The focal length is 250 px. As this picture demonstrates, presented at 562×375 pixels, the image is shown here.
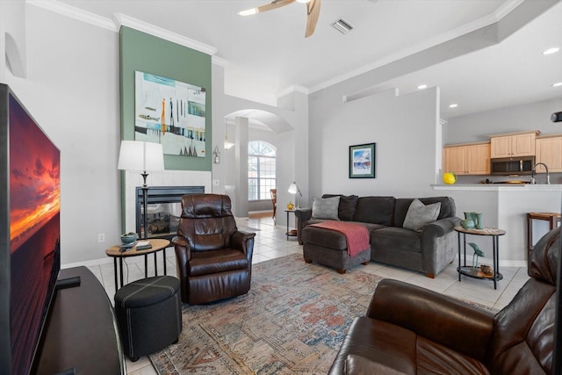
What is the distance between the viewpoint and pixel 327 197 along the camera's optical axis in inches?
190

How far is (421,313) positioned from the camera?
1.29 meters

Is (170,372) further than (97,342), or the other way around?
(170,372)

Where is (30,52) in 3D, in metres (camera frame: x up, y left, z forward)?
(1.65, 3.05, 3.06)

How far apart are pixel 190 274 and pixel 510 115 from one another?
745 centimetres

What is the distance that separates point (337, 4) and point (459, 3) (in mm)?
1467

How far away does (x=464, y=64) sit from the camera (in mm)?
3766

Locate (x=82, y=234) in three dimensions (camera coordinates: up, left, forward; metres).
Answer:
(-0.64, 2.68, 3.40)

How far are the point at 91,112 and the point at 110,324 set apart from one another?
3400 millimetres

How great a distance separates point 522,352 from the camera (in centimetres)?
102

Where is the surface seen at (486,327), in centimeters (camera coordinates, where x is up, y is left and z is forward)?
(-65, -95, 117)

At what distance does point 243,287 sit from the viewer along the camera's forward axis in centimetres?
249

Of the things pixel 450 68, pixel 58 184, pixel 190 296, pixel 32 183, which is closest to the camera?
pixel 32 183

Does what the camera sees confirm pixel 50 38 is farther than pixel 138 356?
Yes

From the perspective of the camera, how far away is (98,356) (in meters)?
0.93

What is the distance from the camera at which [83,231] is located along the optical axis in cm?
341

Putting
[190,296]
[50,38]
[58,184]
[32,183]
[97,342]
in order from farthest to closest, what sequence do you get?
[50,38] → [190,296] → [58,184] → [97,342] → [32,183]

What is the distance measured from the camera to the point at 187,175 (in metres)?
4.12

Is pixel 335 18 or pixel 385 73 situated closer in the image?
pixel 335 18

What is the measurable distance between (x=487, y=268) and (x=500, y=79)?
3.34 meters

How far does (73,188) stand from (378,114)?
16.3ft

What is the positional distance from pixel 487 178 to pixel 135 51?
25.8 feet

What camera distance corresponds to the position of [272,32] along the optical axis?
12.2ft
